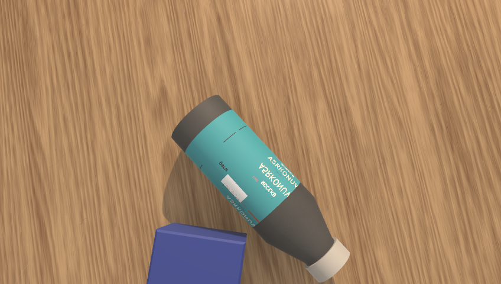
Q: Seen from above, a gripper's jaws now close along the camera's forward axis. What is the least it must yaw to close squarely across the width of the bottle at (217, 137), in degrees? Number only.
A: 47
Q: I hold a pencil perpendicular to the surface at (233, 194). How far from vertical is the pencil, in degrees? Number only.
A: 49
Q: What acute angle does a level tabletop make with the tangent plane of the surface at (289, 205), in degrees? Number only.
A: 13
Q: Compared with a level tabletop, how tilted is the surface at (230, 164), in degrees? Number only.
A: 13
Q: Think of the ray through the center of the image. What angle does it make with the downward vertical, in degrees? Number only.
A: 8
